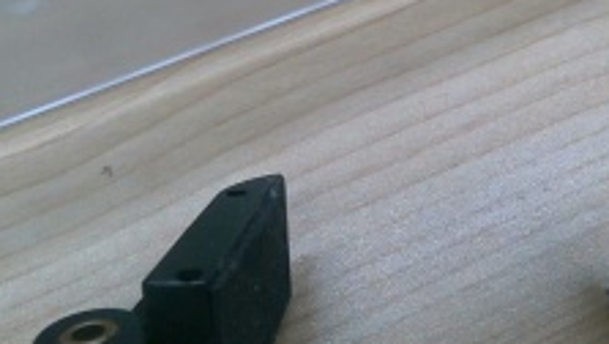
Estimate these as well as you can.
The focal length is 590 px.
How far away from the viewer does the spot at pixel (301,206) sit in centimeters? ~11.7 centimetres
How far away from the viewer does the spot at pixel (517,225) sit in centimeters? ~10.8 centimetres
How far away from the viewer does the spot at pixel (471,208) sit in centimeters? ~11.2 centimetres
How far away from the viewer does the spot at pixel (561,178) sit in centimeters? ~11.2 centimetres
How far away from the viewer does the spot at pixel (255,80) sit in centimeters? ~13.6 centimetres
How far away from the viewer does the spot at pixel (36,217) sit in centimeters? ~12.4 centimetres
